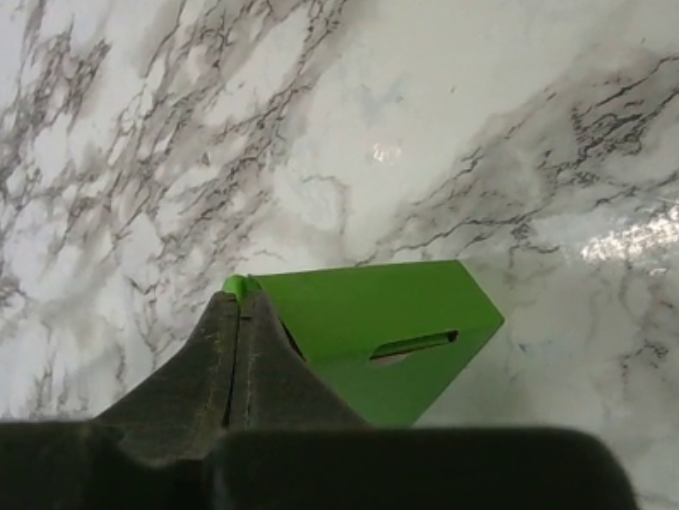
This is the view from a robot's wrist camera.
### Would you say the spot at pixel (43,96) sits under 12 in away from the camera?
No.

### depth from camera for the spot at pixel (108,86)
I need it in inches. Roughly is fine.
The depth is 14 in.

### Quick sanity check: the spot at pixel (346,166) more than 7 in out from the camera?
Yes.

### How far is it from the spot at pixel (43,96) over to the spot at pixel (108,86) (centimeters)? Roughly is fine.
It comes to 10 cm.

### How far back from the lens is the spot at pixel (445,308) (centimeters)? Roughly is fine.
I'd estimate 18 cm.

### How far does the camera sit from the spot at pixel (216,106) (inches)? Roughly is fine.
Looks like 12 in.

